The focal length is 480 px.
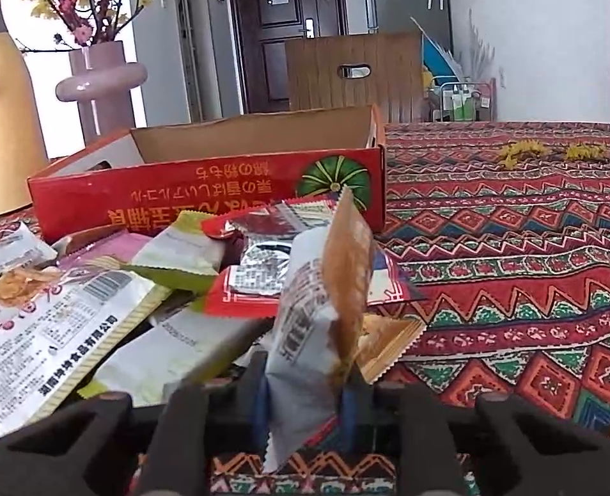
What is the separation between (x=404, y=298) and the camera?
0.731 ft

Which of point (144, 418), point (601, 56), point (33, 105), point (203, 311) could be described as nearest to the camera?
point (144, 418)

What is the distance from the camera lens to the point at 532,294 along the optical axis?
27.3 centimetres

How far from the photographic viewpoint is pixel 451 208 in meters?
0.416

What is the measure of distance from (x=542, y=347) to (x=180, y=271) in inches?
7.86

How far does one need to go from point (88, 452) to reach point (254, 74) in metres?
5.139

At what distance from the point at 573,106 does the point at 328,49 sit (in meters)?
0.732

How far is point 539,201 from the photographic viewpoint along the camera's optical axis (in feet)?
1.364

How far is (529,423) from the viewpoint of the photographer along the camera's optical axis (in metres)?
0.076

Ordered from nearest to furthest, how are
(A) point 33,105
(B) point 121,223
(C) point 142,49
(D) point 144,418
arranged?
(D) point 144,418, (B) point 121,223, (A) point 33,105, (C) point 142,49

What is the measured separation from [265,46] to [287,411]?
510.1cm

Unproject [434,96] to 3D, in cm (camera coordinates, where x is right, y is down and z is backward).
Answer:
(61.2, -71.4, -211.5)

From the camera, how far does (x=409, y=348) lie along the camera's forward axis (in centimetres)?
23.9

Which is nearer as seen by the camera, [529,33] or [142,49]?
[529,33]

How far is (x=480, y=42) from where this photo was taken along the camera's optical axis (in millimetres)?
2159

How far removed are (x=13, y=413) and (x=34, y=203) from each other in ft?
0.875

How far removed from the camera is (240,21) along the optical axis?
4.591m

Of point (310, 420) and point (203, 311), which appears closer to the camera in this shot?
point (310, 420)

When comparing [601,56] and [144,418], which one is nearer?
[144,418]

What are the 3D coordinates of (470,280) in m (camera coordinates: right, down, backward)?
(0.108, 0.021, -0.297)

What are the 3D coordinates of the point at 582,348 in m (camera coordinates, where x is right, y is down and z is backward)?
(0.147, 0.053, -0.218)

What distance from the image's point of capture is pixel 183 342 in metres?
0.230

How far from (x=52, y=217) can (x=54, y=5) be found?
0.367 m
